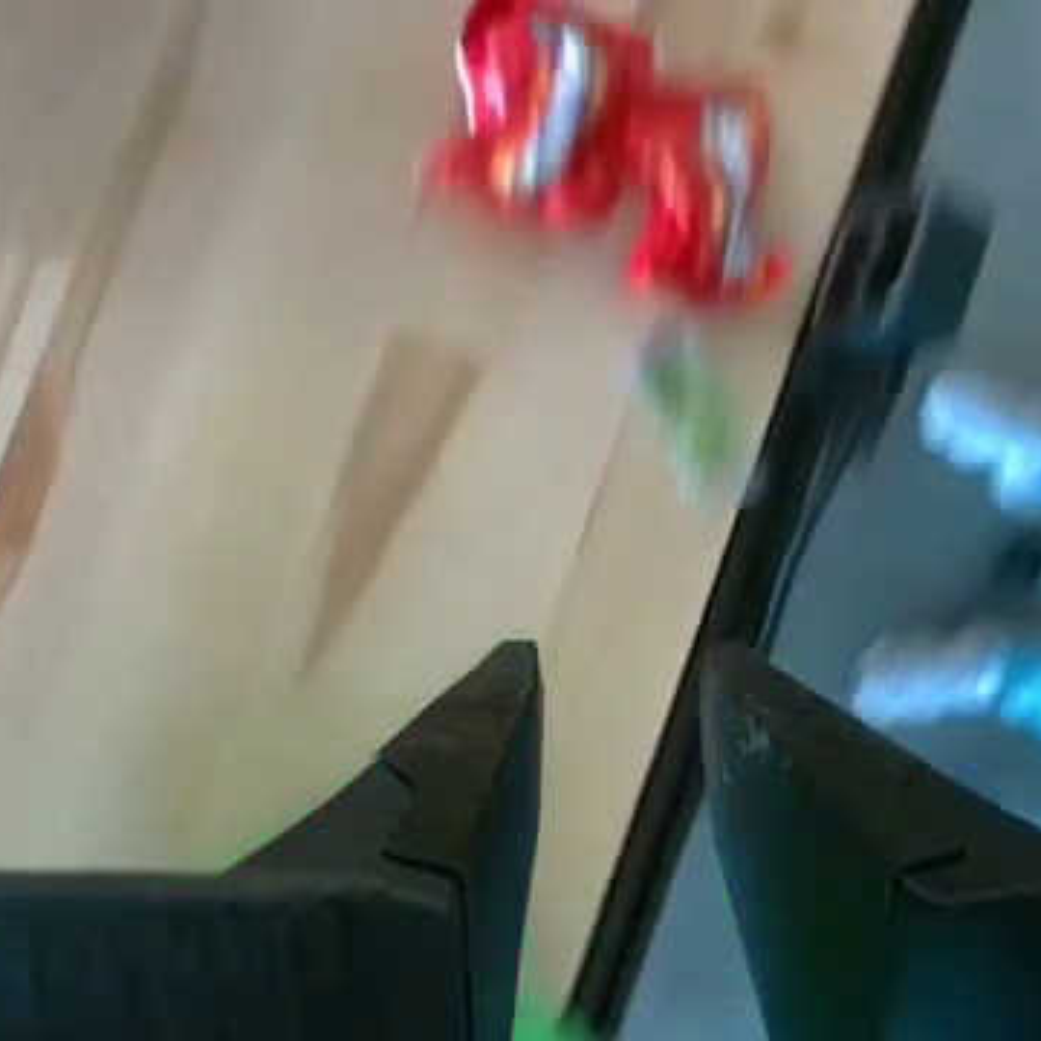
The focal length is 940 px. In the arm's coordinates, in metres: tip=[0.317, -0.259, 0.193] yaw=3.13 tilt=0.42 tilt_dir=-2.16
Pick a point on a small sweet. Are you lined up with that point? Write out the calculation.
Small sweet: pixel (553, 67)
Going straight down, the gripper lands at: (430, 587)
Offset right in the picture ~ 0.036 m
Offset up in the picture ~ 0.163 m
Picture right, in the arm's axes = (cos(yaw), sin(yaw)) = (cos(3.13), sin(3.13)) = (-1.000, 0.012)
Picture up, in the arm's axes = (-sin(yaw), cos(yaw)) = (-0.012, -1.000)
Move = offset right * picture right + offset up * picture up = 0.036 * (-1.000, 0.012) + 0.163 * (-0.012, -1.000) = (-0.038, -0.163) m
Goal = tip + move = (0.317, -0.259) + (-0.038, -0.163) = (0.279, -0.422) m
Length of the move = sqrt((-0.038)**2 + (-0.163)**2) = 0.167 m
Lined up (within 0.02 m)? 0.167 >= 0.02, so no
